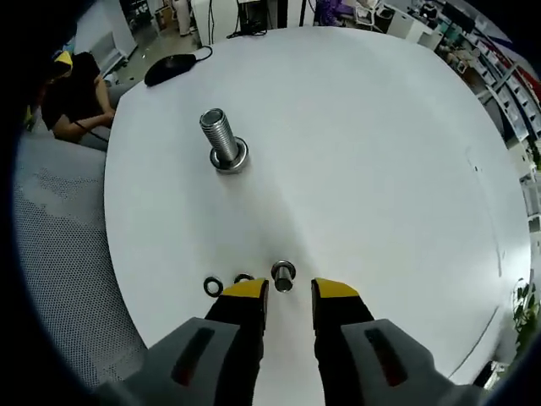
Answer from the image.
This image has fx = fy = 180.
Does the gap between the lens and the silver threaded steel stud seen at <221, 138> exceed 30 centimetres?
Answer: No.
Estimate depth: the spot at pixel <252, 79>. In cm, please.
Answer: 21.0 centimetres.
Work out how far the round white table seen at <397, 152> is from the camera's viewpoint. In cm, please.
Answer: 18.0 centimetres.
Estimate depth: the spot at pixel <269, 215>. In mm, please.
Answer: 159 millimetres.
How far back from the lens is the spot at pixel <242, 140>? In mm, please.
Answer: 160 millimetres.
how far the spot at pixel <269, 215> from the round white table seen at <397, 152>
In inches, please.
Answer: 6.8 inches.
